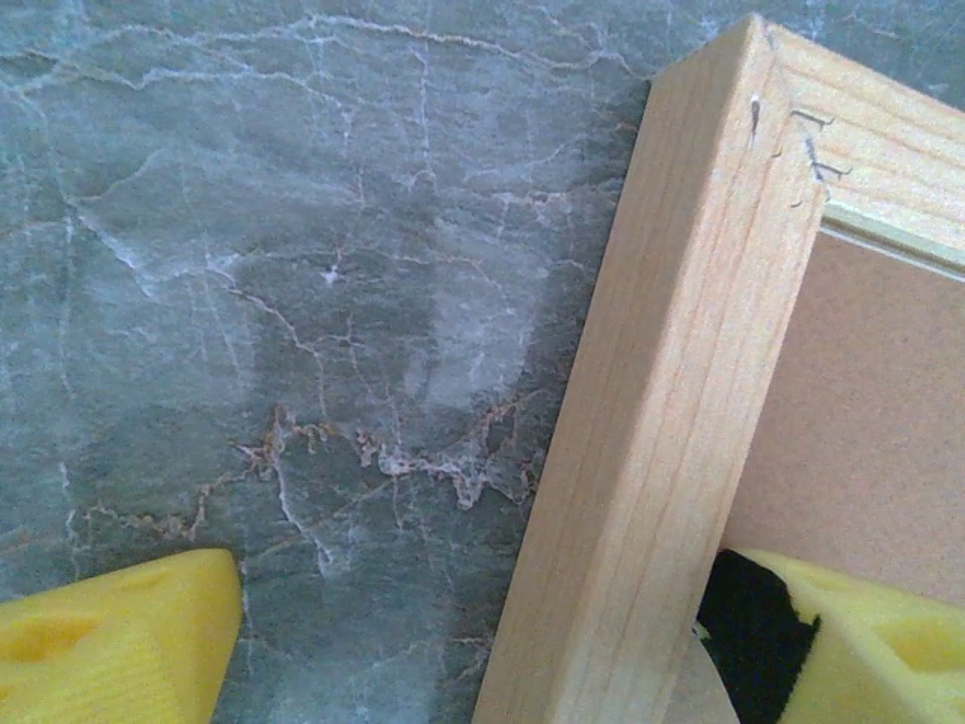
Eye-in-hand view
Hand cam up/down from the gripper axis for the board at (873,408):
up
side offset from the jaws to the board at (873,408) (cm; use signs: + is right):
+7.3
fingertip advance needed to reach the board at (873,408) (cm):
2.7
